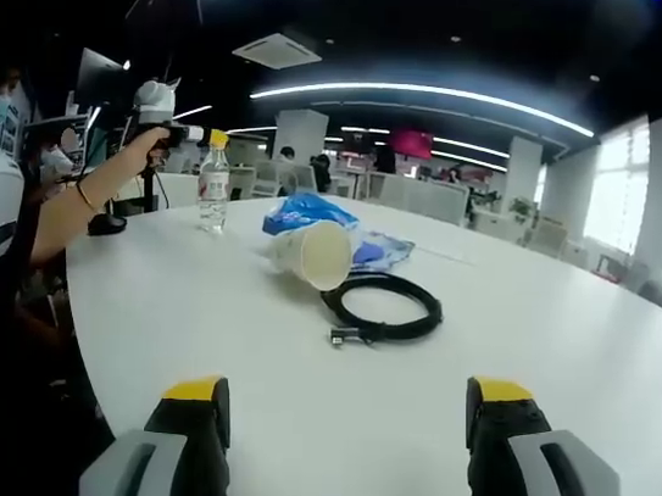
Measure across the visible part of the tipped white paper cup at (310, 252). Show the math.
Real size ≈ 6.8 cm
Endpoints: (298, 277), (327, 221)
Size in pixels = √((327 - 298)² + (277 - 221)²) = 63 px
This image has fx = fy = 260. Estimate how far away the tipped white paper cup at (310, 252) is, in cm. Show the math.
Depth = focal length · real size / size in pixels = 260 · 6.8 / 63 = 28.1 cm
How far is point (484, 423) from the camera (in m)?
0.071
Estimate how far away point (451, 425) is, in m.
0.145
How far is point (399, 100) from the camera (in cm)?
432.7
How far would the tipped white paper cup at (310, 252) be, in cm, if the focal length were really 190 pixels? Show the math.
Depth = focal length · real size / size in pixels = 190 · 6.8 / 63 = 20.5 cm
